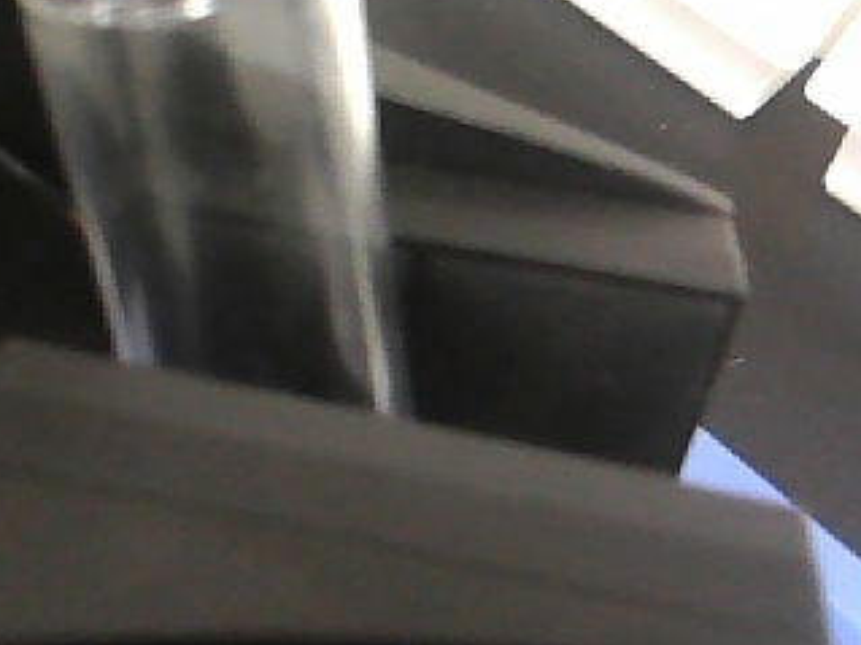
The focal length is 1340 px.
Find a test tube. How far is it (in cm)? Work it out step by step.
Pixel: (192, 20)
Edges: (67, 174), (376, 140)
Size in the image = √((376 - 67)² + (174 - 140)²) = 311 px
True size ≈ 2.2 cm
Depth = focal length · true size / size in the image = 1340 · 2.2 / 311 = 9.5 cm
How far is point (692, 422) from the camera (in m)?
0.11
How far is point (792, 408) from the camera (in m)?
0.38
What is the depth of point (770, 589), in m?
0.07
